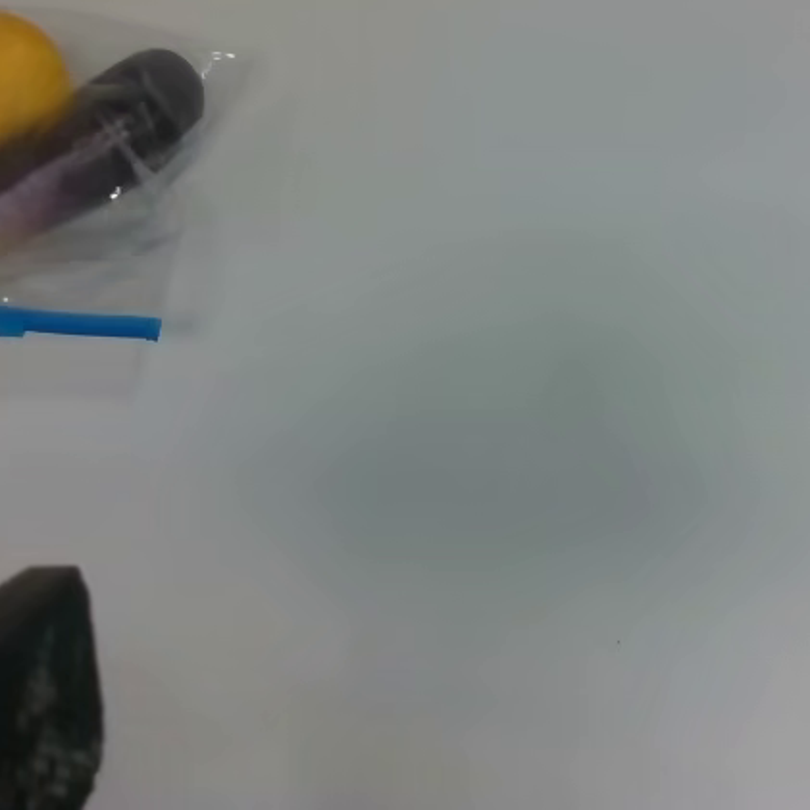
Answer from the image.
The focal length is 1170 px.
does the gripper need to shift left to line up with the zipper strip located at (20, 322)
Yes
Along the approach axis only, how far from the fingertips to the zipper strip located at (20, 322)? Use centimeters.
30.6 centimeters along the approach axis.
